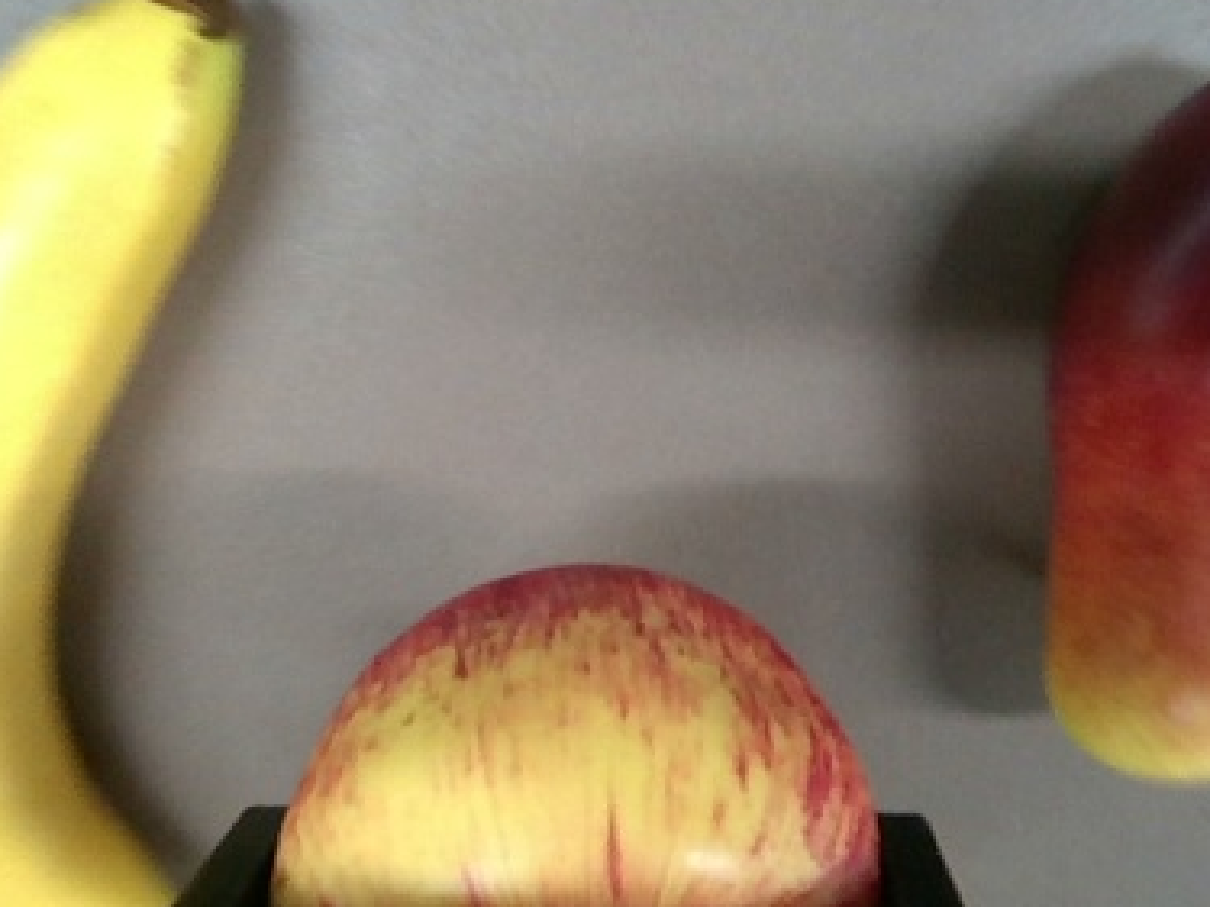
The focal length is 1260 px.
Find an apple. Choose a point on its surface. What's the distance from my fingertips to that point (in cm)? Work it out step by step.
Where the fingertips would meet: at (583, 903), depth ≈ 16.4 cm
Apple: at (575, 876), depth ≈ 12.1 cm
Forward = object depth - fingertip depth = 12.1 - 16.4 = -4.3 cm
Right of the fingertips ≈ 0.2 cm
Down from the fingertips ≈ -1.9 cm
Straight-line distance = √(forward² + right² + down²) = √((-4.3)² + 0.2² + (-1.9)²) = 4.7 cm
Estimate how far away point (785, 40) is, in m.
0.217
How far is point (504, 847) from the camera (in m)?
0.121
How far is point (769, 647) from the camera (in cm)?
14.9
